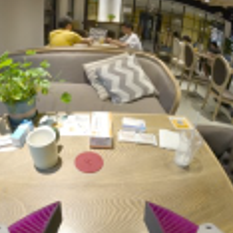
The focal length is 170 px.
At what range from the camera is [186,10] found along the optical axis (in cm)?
529.0

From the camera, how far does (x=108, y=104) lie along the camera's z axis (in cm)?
129.8

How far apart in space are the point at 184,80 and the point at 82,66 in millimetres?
2982

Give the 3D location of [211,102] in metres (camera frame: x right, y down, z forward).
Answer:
(1.889, -0.328, 3.068)

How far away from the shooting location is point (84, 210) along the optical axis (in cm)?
37.7

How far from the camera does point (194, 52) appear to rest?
2604 mm

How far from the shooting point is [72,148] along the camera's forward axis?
56.7 centimetres

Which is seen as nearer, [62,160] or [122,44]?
[62,160]

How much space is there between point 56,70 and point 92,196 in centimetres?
137.6

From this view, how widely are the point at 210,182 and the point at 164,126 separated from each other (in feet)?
1.064

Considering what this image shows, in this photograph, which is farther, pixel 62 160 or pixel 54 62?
pixel 54 62

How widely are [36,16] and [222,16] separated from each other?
6.263 meters

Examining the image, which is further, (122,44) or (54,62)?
(122,44)

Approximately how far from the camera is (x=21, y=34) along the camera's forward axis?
2.144 m

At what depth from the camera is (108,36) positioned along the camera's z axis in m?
4.101

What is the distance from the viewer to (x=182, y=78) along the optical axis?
3.770 metres

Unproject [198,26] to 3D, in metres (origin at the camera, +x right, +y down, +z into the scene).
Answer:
(3.224, -3.612, 5.586)
